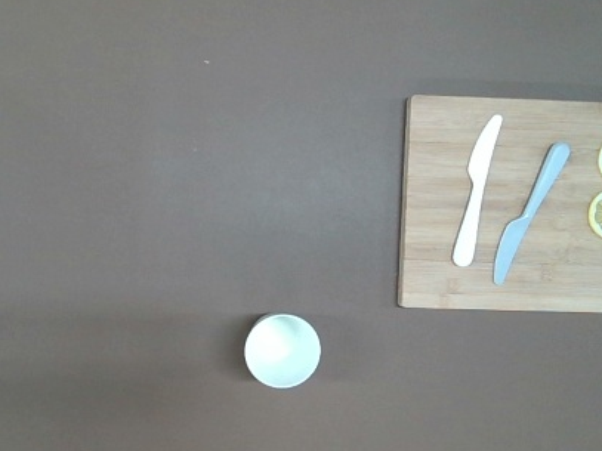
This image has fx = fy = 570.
How far is the wooden cutting board at [425, 268] from where the picture was taken, in centimeters? Answer in JSON.
Answer:
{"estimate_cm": 66.7}
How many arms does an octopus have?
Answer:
Eight arms.
What is the distance between the camera and the spot at [574, 8], in centimeters? Answer in JSON.
Answer:
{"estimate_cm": 70.8}
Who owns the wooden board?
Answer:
I can't tell who owns it from the photo.
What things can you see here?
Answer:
A white cup, a wooden board, two knives and partly visible yellow-edged round items.
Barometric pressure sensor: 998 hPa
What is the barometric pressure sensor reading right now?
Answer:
The barometric pressure sensor reads 998 hPa.
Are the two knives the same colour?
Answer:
No, one is white and one is blue.
